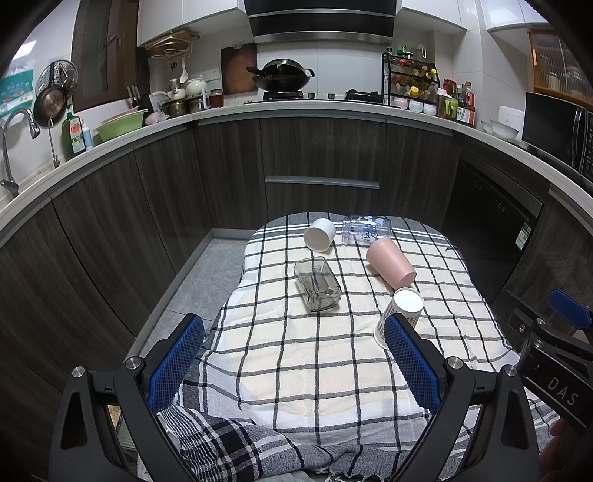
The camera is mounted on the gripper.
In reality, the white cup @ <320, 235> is 2.5 in wide.
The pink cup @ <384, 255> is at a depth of 17.9 in.
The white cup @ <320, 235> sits 20.9 in from the camera.
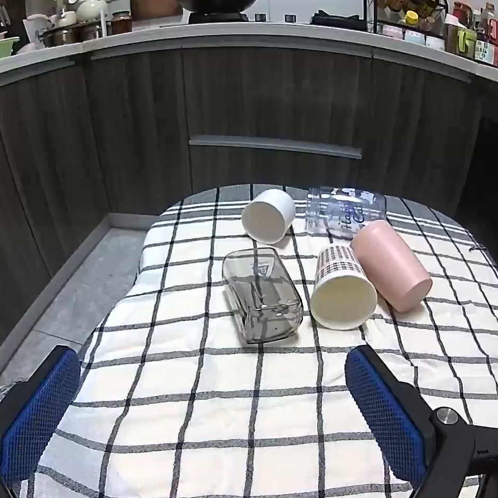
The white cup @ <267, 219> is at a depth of 17.7 in.
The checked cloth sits 9.2 in from the camera.
